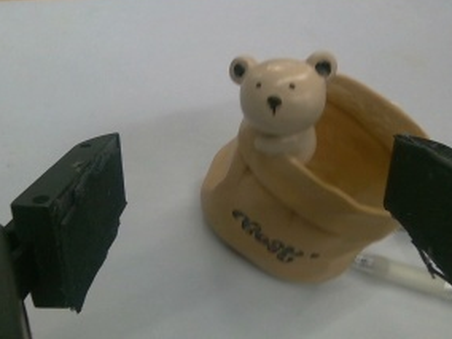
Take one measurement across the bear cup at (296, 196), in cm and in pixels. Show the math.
Real size: about 9.7 cm
Edges: (271, 274), (337, 74)
Size in pixels = sqrt((337 - 271)^2 + (274 - 74)^2) = 211 px
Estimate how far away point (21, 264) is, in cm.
6.3
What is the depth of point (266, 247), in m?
0.15
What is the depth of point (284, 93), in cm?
10.6
